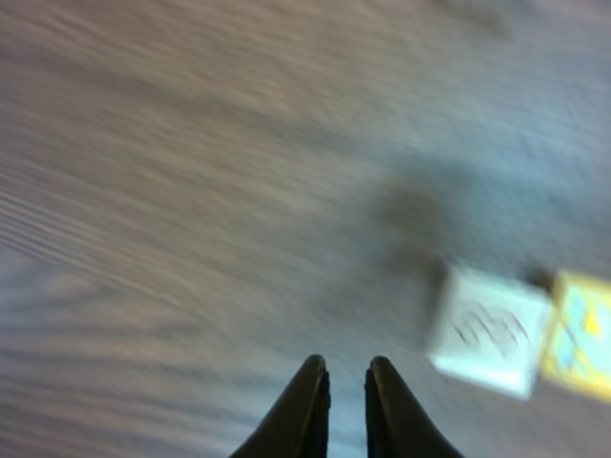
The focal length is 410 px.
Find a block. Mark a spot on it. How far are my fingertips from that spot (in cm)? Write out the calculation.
Where the fingertips would meet: at (344, 378), depth ≈ 9.5 cm
Block: at (491, 323), depth ≈ 12.3 cm
Ahead = object depth − fingertip depth = 12.3 − 9.5 = 2.8 cm
Right of the fingertips ≈ 4.4 cm
Down from the fingertips ≈ -0.6 cm
Straight-line distance = √(ahead² + right² + down²) = √(2.8² + 4.4² + (-0.6)²) = 5.2 cm
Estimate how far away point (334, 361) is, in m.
0.162
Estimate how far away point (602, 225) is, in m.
0.144
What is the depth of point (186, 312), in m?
0.173
